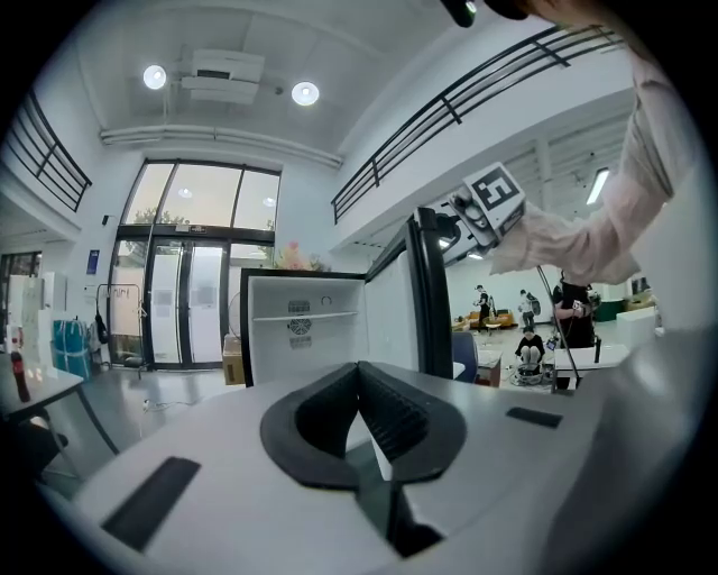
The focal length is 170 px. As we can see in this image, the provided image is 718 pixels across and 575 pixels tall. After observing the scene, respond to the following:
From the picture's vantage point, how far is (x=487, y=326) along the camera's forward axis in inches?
192.38

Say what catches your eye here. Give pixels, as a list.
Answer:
- fridge (302, 336)

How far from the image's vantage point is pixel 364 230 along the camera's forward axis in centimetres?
327.6

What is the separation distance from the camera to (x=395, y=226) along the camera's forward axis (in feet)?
10.858

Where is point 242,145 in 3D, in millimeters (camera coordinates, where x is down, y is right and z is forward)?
(-3220, -2694, 2880)

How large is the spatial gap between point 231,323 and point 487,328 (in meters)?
7.367

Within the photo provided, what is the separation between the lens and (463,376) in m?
0.973

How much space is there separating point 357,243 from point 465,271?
4233 millimetres

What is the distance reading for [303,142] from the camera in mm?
3393

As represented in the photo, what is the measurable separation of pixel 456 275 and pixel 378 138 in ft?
17.000

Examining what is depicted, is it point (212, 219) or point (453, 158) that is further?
point (212, 219)

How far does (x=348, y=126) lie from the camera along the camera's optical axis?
3219 millimetres

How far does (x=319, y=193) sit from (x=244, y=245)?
2168 millimetres

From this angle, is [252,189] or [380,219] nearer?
[380,219]

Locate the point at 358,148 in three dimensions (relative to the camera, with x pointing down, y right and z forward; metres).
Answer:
(-3.131, 0.029, 3.385)

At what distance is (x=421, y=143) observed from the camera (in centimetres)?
194.1

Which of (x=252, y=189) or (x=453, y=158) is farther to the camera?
(x=252, y=189)

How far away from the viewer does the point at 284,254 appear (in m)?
0.522
